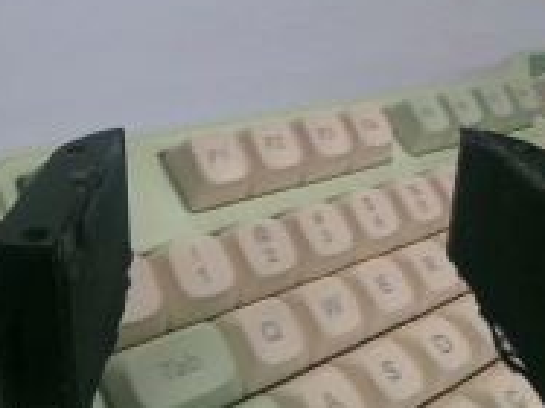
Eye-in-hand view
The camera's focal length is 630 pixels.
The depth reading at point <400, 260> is 17.4 centimeters.
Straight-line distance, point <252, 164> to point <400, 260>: 4.8 centimeters.
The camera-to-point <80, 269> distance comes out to 7.4 centimeters.
